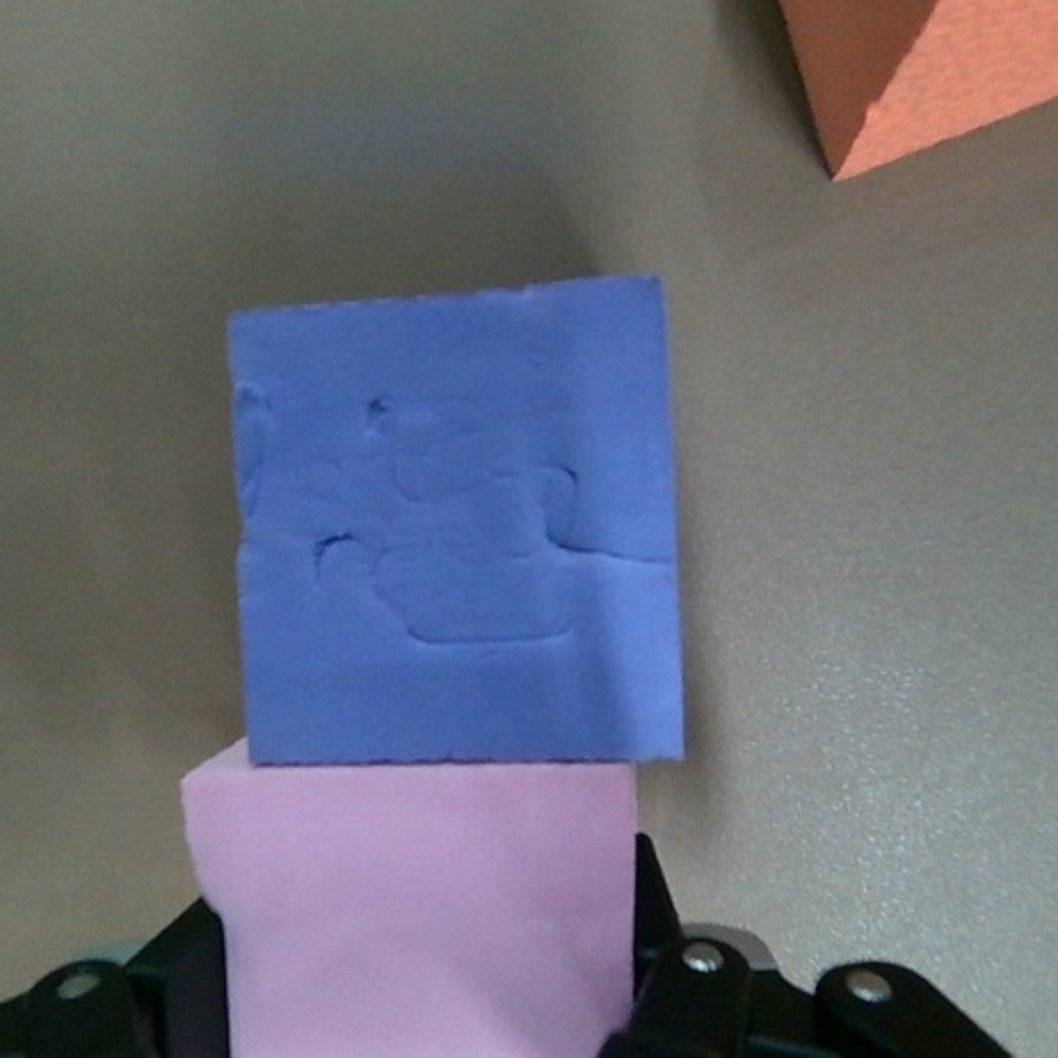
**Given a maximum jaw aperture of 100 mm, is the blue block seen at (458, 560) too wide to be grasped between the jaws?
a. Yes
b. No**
b

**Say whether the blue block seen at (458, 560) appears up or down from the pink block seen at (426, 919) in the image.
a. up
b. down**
a

